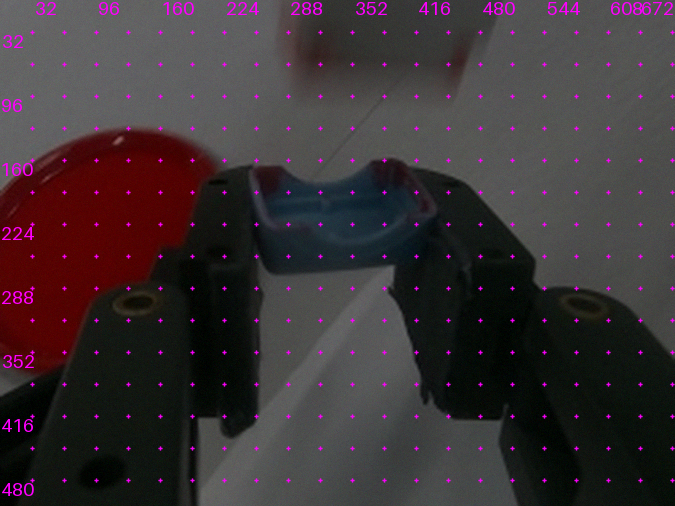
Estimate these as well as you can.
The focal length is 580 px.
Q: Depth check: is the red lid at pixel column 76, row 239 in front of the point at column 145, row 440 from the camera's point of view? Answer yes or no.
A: No
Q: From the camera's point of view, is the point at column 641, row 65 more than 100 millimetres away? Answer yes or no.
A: Yes
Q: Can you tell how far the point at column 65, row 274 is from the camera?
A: Somewhere near 144 millimetres.
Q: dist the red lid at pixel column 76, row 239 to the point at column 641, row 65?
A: About 166 millimetres.
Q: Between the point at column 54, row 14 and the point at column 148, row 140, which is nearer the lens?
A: That would be the point at column 148, row 140.
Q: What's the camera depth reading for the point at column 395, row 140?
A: 171 millimetres from the camera.
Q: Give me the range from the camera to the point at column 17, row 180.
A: Somewhere near 158 millimetres.
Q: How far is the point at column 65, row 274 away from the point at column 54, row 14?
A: I get 142 millimetres.
